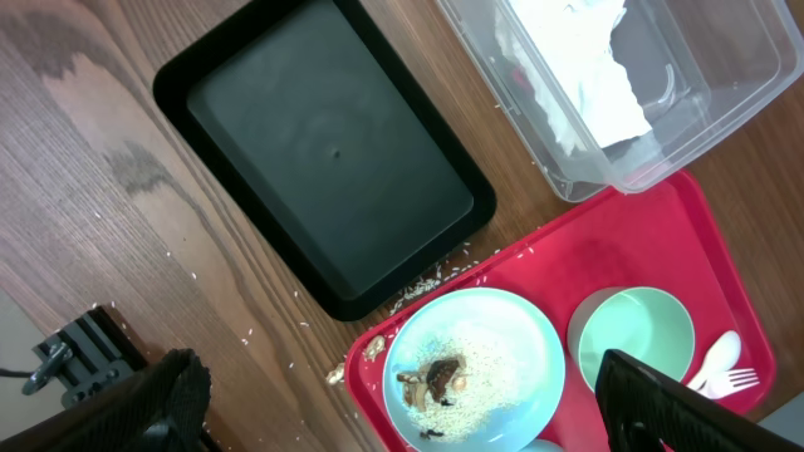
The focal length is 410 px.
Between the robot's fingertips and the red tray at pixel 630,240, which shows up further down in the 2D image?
the robot's fingertips

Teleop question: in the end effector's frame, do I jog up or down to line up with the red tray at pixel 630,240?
down

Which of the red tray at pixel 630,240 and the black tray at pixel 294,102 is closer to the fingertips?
black tray

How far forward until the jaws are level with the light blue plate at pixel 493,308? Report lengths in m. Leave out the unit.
0.267

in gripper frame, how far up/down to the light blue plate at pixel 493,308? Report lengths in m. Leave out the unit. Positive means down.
0.186

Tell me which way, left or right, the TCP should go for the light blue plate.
right

